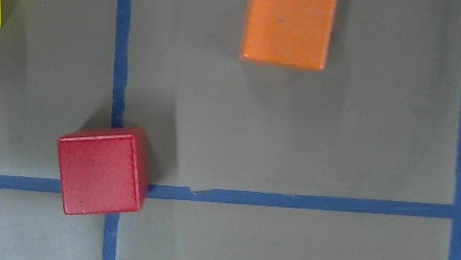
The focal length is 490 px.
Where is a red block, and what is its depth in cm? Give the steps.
Pixel: (103, 163)
Opposite edges: (100, 130), (106, 212)
Size in the image = √((106 − 100)² + (212 − 130)²) = 82 px
Actual size ≈ 5.1 cm
Depth = focal length × actual size ÷ size in the image = 490 × 5.1 ÷ 82 = 30.5 cm
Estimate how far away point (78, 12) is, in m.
0.341
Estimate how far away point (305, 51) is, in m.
0.291
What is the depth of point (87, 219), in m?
0.353
